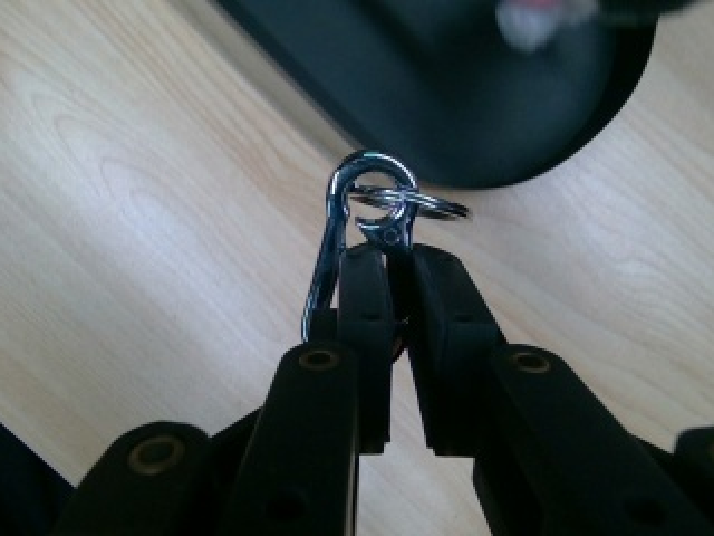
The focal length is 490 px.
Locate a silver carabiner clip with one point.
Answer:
(335, 240)

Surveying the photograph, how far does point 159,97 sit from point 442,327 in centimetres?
21.5

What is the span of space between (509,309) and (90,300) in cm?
21.4

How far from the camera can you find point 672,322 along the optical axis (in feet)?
0.821

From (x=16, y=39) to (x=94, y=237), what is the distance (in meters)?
0.101

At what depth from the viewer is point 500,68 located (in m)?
0.235

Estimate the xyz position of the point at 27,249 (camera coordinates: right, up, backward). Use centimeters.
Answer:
(-16.6, 1.0, -24.3)

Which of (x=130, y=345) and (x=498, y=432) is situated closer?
(x=498, y=432)

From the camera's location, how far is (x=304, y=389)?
65 mm

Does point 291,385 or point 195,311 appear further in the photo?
point 195,311

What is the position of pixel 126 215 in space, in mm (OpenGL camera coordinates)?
(-115, 26, -242)

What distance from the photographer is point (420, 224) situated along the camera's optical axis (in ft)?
0.797

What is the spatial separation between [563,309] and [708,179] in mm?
97

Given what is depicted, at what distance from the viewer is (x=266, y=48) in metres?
0.232

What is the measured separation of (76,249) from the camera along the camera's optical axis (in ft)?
0.798

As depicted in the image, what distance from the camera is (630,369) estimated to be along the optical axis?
0.829 ft

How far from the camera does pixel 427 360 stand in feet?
0.270

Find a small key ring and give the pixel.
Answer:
(420, 204)
